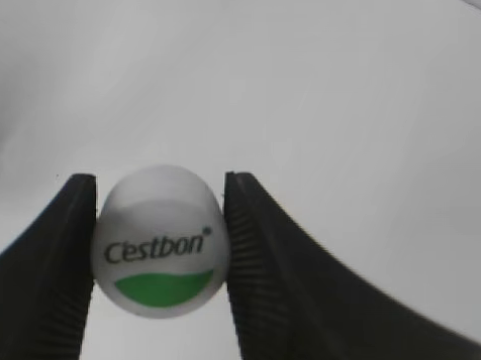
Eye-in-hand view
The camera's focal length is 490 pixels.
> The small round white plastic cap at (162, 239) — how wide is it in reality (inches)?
1.1 in
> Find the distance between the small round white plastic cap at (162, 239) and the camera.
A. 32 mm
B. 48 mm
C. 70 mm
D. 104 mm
D. 104 mm
